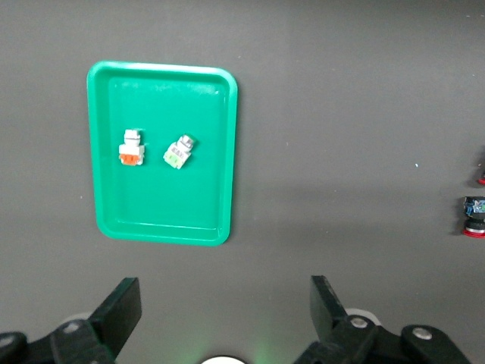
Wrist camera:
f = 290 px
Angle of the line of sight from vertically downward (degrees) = 14
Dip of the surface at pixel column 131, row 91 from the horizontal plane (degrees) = 1
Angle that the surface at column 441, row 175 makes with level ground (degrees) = 0
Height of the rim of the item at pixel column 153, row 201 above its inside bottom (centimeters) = 3
